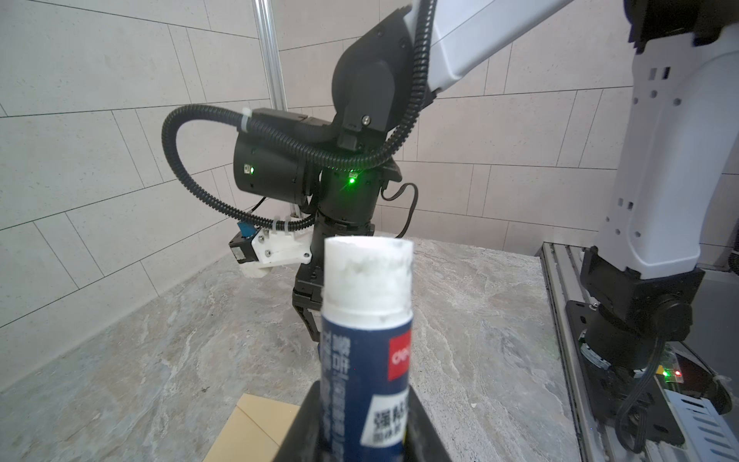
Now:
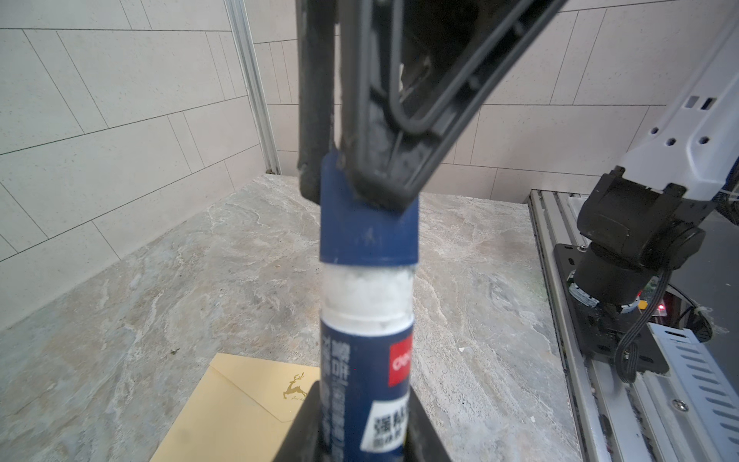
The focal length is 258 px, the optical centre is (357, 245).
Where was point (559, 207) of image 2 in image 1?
[571, 261]
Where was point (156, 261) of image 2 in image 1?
[191, 299]
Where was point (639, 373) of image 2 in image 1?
[652, 443]
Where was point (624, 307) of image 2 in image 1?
[636, 372]
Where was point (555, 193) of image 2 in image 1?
[568, 247]
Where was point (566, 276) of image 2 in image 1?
[578, 335]
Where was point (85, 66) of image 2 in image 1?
[153, 134]
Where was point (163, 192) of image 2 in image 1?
[201, 235]
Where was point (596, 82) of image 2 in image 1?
[598, 149]
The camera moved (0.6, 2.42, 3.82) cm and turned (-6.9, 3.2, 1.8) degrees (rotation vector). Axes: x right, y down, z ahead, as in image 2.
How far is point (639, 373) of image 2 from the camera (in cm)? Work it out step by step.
Match in image 1: (652, 443)
Lens distortion: small, but non-square pixels can throw off triangulation
Depth by eye ~ 26.9 cm
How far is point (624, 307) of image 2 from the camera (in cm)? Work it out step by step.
Match in image 1: (636, 372)
Lens distortion: small, but non-square pixels can throw off triangulation
Depth by eye ~ 31.1 cm
